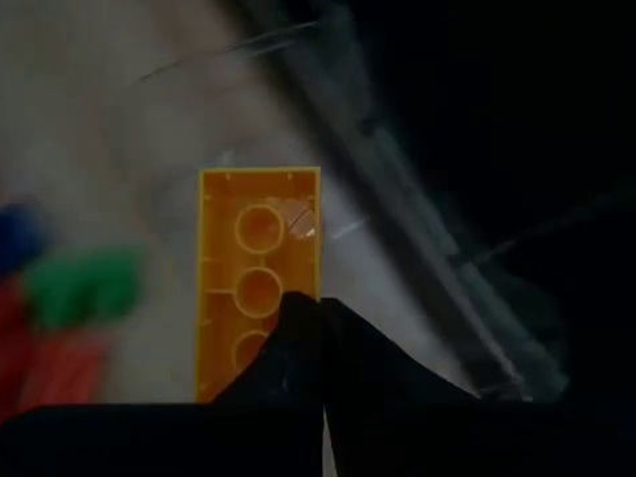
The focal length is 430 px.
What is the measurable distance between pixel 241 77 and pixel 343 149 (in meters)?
0.110

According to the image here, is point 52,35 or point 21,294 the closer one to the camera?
point 21,294

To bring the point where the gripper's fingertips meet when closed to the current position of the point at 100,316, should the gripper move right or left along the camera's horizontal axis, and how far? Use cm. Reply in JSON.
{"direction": "left", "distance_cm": 14.3}

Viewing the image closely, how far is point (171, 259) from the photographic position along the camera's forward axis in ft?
0.991

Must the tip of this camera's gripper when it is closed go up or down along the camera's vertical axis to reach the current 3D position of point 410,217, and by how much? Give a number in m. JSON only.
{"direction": "up", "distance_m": 0.035}

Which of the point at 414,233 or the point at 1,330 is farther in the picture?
the point at 414,233

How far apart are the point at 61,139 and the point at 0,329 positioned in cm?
14.3

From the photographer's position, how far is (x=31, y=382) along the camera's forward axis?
237mm

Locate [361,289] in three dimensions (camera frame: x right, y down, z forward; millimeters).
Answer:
(33, 40, 343)

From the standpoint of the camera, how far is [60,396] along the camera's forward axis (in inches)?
9.43

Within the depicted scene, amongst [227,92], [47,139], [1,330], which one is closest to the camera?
[1,330]

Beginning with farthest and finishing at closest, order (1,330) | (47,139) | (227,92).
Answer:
(227,92), (47,139), (1,330)

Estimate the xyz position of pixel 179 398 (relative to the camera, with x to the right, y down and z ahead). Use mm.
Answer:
(-91, 105, 275)

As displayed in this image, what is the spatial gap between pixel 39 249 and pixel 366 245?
24.0 cm

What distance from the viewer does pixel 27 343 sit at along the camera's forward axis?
244mm

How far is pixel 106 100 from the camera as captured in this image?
32.5 centimetres

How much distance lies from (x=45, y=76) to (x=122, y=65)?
0.193 ft

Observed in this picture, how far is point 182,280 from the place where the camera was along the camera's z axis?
300 mm

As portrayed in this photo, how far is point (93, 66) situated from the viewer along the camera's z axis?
0.330m

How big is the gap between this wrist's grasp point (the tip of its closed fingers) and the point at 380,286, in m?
0.247

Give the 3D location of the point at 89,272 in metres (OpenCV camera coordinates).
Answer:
(-0.152, 0.023, 0.273)

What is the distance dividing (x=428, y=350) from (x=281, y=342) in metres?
0.293

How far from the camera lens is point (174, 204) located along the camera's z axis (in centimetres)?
31.5

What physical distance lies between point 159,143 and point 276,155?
0.309 feet

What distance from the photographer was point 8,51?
311mm

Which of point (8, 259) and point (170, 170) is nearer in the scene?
point (8, 259)

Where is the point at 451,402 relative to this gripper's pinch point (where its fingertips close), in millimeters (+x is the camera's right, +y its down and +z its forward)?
(17, 3, -52)
